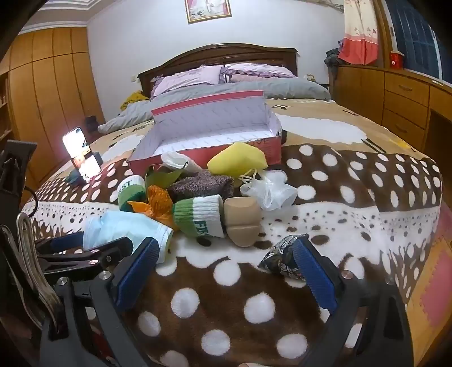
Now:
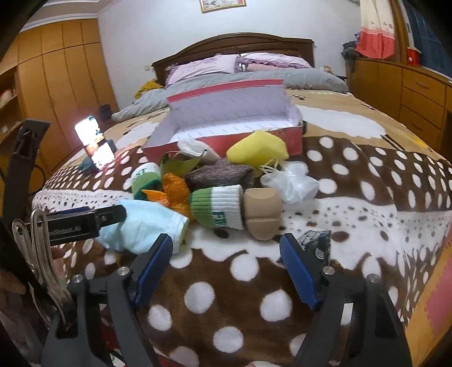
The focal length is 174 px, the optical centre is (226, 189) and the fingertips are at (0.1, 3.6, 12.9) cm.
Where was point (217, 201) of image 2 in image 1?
[199, 210]
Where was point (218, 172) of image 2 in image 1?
[200, 183]
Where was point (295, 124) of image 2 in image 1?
[274, 134]
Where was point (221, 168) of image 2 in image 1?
[202, 179]
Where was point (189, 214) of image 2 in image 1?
[173, 224]
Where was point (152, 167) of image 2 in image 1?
[137, 180]
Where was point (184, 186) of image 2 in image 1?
[167, 197]
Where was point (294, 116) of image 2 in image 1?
[274, 126]
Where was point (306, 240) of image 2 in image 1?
[284, 244]
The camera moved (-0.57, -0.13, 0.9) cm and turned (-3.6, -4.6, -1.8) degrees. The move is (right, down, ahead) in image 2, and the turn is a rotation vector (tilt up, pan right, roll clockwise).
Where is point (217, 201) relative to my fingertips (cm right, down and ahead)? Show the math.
Same point in image 1: (199, 210)
Lens distortion: small
Without the rotation = (199, 210) rotated by (3.6, 4.6, 1.8) degrees = (213, 198)
Shift in x = 213 - 217 = -4 px, too small to triangulate
Depth by eye ≈ 16.0 cm
Right of the camera = (x - centre x) * depth / focal length = (217 - 226) * 16.0 / 174 = -0.8 cm
Down from the camera = (y - centre y) * depth / focal length = (201 - 189) * 16.0 / 174 = 1.1 cm
Offset = (right, down, depth) - fingertips = (-0.8, 1.1, 16.0) - (0.1, 3.6, 12.9) = (-0.9, -2.5, 3.1) cm
Between the fingers? no
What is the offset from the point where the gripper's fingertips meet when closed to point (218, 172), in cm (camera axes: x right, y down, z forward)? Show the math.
Same point in image 1: (200, 183)
Lens distortion: small
Without the rotation = (200, 183) rotated by (3.6, 4.6, 1.8) degrees = (214, 172)
Shift in x = 214 - 218 = -4 px, too small to triangulate
Depth by eye ≈ 19.1 cm
Right of the camera = (x - centre x) * depth / focal length = (218 - 226) * 19.1 / 174 = -0.9 cm
Down from the camera = (y - centre y) * depth / focal length = (172 - 189) * 19.1 / 174 = -1.9 cm
Offset = (right, down, depth) - fingertips = (-0.9, -1.9, 19.1) - (0.1, 3.6, 12.9) = (-1.0, -5.5, 6.2) cm
Between the fingers? no
